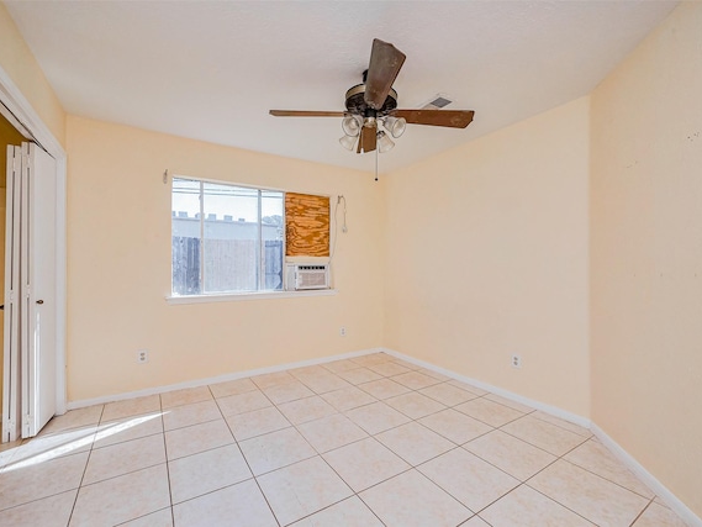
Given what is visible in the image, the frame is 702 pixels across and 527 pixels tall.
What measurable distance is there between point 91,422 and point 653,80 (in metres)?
4.37

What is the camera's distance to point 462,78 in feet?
7.08

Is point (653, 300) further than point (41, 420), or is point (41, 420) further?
point (41, 420)

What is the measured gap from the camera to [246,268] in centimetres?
354

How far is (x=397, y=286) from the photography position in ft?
13.9

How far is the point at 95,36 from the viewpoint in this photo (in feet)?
5.59

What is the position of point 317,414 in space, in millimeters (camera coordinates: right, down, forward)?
(-281, 1248, 2608)

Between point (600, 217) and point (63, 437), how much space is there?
4.12 metres

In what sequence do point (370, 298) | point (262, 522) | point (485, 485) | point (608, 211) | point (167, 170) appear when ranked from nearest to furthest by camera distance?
point (262, 522) < point (485, 485) < point (608, 211) < point (167, 170) < point (370, 298)

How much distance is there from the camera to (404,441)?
7.34 ft

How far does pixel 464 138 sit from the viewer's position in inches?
126

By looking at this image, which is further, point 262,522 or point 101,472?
point 101,472

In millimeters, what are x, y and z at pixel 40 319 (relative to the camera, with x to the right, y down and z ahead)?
(-2269, 404, 2214)

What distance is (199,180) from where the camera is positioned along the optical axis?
322 cm

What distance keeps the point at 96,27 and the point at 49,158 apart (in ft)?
4.24

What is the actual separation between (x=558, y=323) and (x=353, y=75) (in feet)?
8.04

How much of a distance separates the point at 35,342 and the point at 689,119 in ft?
13.6

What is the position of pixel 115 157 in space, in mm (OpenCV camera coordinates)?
(-2118, -953, 2751)

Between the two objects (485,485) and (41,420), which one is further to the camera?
(41,420)

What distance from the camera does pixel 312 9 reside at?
5.12 ft

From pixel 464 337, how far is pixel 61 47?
386 cm

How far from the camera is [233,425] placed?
2404 millimetres

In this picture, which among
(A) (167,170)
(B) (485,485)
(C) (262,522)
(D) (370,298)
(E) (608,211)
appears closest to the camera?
(C) (262,522)
